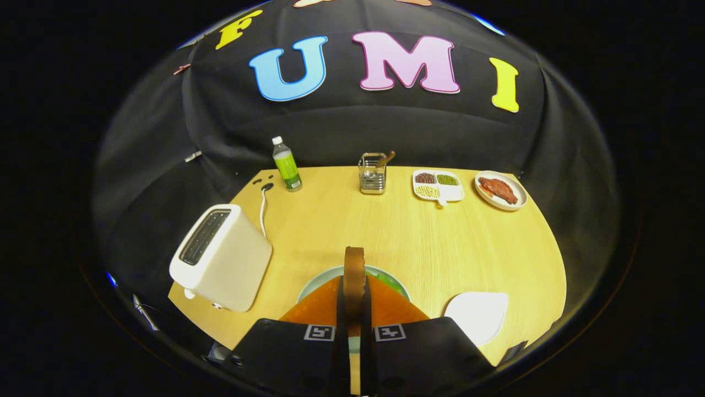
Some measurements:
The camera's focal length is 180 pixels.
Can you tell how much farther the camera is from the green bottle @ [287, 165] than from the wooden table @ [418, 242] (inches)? 6.2
